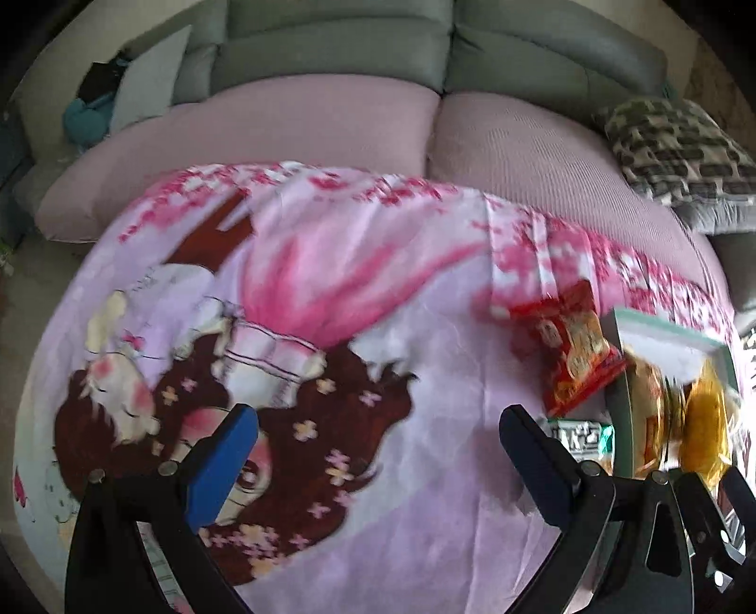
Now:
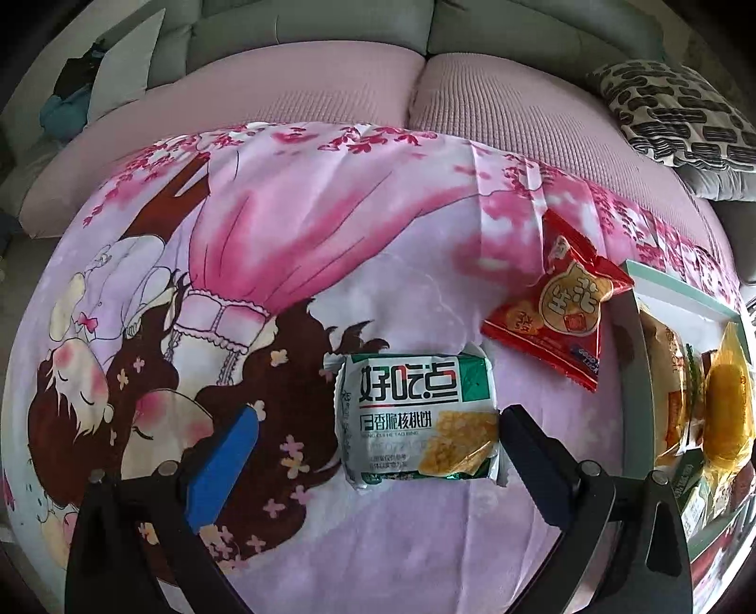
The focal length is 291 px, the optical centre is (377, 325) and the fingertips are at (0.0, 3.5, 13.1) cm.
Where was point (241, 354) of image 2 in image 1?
[293, 382]
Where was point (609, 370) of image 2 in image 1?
[597, 401]
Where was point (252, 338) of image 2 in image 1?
[303, 369]
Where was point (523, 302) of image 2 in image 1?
[527, 346]
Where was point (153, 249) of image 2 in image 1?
[202, 279]
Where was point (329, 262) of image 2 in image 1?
[369, 306]
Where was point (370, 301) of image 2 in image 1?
[404, 342]
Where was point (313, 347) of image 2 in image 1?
[354, 379]
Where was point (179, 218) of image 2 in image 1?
[225, 252]
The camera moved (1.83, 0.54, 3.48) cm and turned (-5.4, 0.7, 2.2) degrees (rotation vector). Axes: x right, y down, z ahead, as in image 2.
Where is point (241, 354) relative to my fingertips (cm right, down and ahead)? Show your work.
In image 1: (293, 382)
Lens distortion: too large to triangulate
Depth ≈ 14.3 cm
Right of the camera ≈ -7.3 cm
Down from the camera ≈ 1.6 cm
Offset = (right, down, depth) − fingertips = (-7.3, 1.6, 14.3) − (0.0, 3.5, 13.1) = (-7.3, -1.9, 1.2) cm
Between the fingers? no
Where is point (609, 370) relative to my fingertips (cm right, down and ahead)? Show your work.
In image 1: (597, 401)
Lens distortion: too large to triangulate
Depth ≈ 13.8 cm
Right of the camera ≈ 14.6 cm
Down from the camera ≈ 2.9 cm
Offset = (right, down, depth) − fingertips = (14.6, 2.9, 13.8) − (0.0, 3.5, 13.1) = (14.6, -0.6, 0.7) cm
Between the fingers? no
